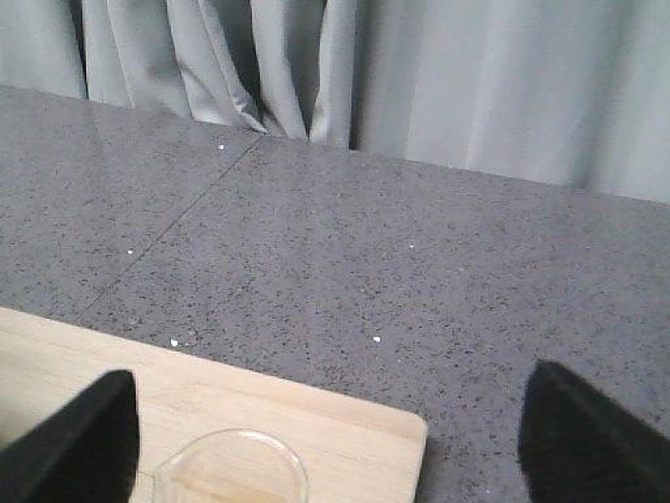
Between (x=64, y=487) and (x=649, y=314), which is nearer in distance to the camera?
(x=64, y=487)

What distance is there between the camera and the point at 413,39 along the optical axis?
22.33 inches

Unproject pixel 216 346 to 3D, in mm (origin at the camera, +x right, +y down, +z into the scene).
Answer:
(-69, 55, 372)

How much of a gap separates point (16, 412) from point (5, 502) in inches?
10.17

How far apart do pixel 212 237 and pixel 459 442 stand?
23.5cm

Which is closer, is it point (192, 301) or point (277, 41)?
point (192, 301)

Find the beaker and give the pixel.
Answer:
[233, 498]

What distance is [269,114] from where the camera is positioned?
0.626m

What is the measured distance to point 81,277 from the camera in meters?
0.419

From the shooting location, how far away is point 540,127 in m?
0.554

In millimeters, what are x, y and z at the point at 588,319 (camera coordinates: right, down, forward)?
(163, 44, 414)

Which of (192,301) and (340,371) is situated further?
(192,301)

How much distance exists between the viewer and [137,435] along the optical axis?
0.357 ft

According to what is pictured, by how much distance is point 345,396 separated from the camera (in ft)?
1.054

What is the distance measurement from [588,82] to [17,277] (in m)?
0.455

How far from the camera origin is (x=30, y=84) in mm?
685

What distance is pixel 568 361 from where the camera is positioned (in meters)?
0.380

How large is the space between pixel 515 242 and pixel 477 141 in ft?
0.424
